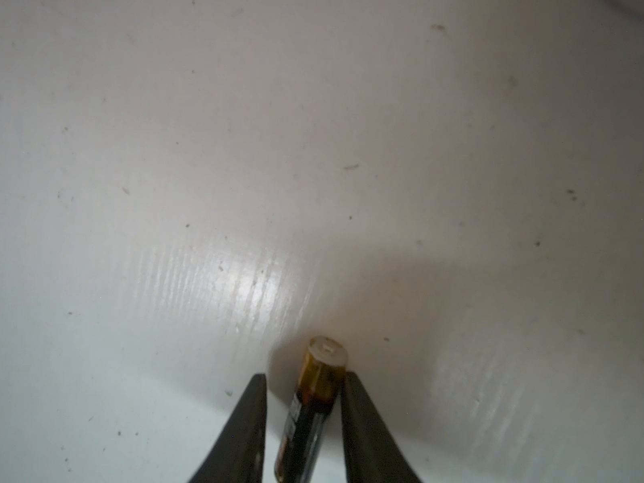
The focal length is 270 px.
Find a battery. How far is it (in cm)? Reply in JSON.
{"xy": [323, 371], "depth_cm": 8.7}
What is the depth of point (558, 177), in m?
0.079
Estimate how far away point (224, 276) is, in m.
0.098
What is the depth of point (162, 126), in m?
0.094
